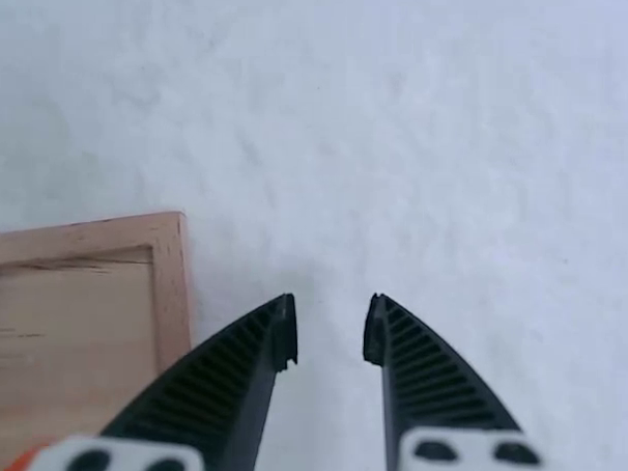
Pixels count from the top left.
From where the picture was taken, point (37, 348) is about 0.15 m away.
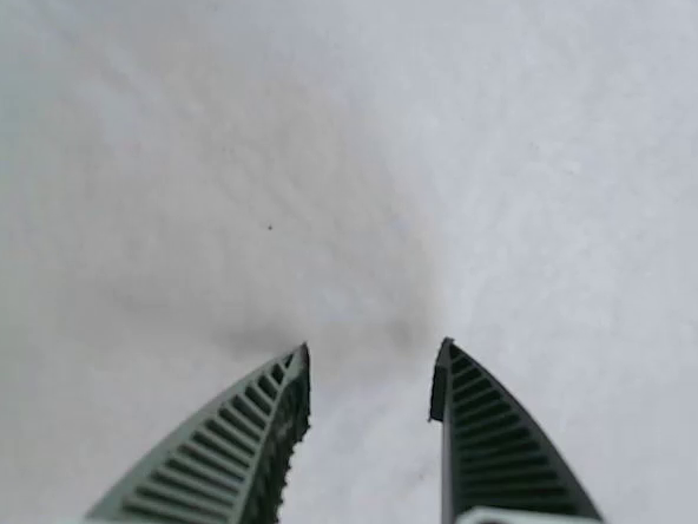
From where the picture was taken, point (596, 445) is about 0.16 m away.
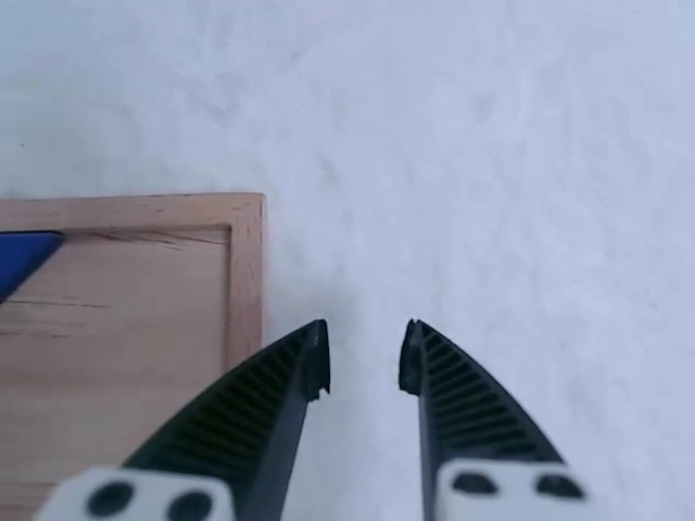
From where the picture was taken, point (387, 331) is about 0.15 m away.
